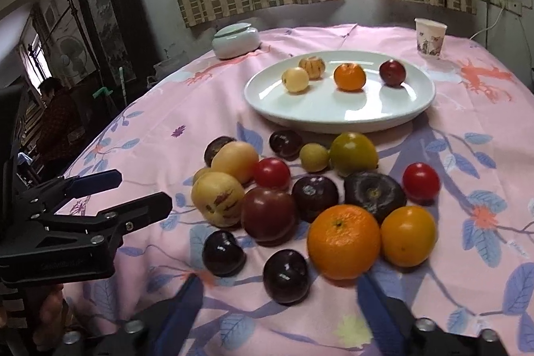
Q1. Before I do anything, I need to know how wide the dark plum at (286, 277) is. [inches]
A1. 1.1 in

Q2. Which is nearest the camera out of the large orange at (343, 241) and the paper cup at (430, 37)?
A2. the large orange

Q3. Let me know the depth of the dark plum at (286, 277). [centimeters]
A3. 13.7 cm

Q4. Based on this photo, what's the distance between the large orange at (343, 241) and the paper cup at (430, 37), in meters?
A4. 0.503 m

